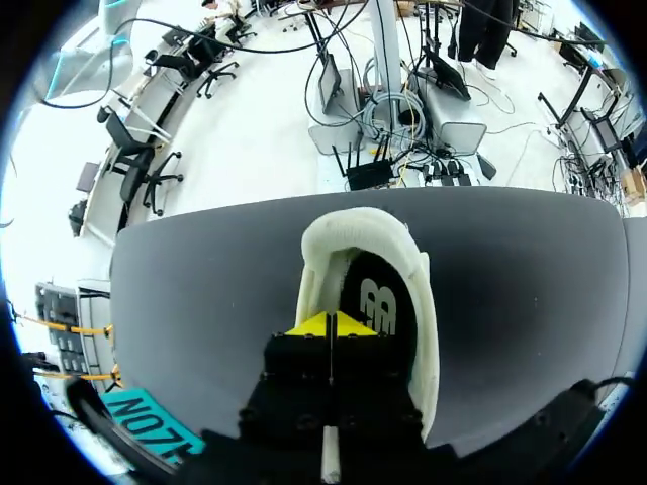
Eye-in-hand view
Give me the range from the camera to the insole near <379, 297>. Report lengths in centimetres.
12.8 cm

Give me the range from the camera to the spot at pixel <237, 197>. Report lengths in centimetres.
126.7 cm

Give me the range from the camera to the spot at pixel <200, 110>. Report lengths in centimetres.
187.0 cm

